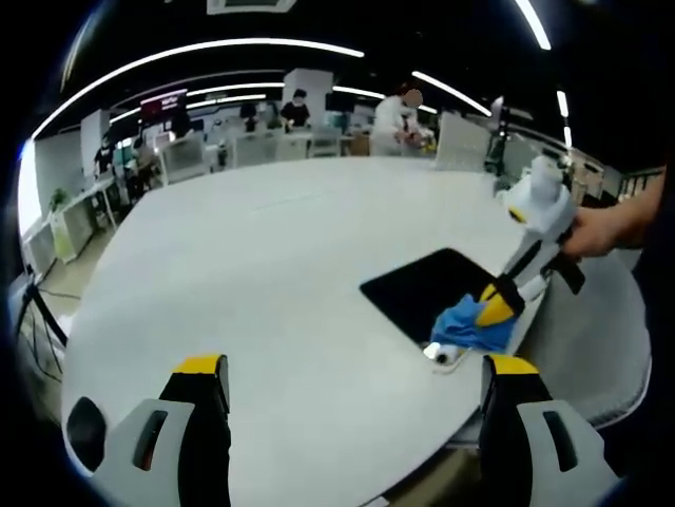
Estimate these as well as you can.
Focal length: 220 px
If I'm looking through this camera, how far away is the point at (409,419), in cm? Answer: 16.0cm.
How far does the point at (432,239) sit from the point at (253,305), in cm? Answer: It comes to 36.6cm.
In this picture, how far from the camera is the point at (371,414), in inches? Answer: It's about 6.5in away.
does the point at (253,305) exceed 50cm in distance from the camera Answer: no
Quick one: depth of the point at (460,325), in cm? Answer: Close to 22.8cm.
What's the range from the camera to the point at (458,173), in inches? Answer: It's 48.5in away.
